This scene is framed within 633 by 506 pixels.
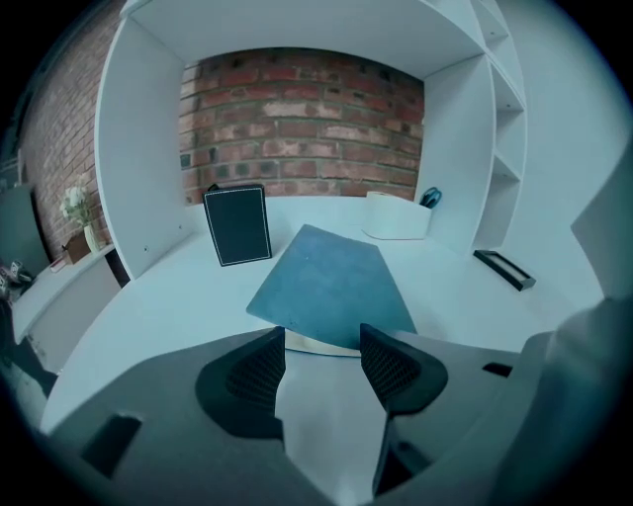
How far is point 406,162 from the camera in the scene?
435mm

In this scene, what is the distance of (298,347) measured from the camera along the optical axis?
120mm

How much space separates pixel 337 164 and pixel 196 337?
49.7 cm

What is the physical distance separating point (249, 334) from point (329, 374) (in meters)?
0.07

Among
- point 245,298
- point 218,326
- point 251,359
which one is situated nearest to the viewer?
point 251,359

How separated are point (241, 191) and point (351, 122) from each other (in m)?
0.40

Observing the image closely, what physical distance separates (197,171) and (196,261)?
317 millimetres

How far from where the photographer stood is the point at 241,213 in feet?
0.63

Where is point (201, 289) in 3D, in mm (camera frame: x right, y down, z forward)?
(-169, 51, 176)

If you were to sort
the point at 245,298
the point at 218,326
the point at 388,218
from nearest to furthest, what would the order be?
the point at 218,326 < the point at 245,298 < the point at 388,218

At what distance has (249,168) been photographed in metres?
0.37

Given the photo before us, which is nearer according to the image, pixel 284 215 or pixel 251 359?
pixel 251 359

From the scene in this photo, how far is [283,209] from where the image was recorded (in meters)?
0.39

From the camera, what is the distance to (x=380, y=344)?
6.9 cm

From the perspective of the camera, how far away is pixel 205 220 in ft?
1.14

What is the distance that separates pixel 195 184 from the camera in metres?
0.36

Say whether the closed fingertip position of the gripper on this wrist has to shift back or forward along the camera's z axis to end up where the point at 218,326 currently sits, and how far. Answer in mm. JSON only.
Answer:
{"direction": "forward", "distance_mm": 21}

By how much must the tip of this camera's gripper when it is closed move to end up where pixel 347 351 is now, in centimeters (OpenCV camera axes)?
(1.6, 3.6, 1.1)

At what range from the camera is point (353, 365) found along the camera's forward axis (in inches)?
4.24

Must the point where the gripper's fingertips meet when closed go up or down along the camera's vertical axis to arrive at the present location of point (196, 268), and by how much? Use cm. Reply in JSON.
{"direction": "up", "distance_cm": 2.7}

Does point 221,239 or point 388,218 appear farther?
point 388,218

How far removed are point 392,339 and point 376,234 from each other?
295 mm

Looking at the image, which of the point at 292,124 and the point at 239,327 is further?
the point at 292,124

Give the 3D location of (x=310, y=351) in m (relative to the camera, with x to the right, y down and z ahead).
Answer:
(-0.009, 0.086, 0.117)

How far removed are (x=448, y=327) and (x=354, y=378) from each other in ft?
0.38

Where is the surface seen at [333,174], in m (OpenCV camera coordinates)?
(0.039, -0.242, 0.425)

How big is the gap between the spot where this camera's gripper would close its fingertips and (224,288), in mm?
158
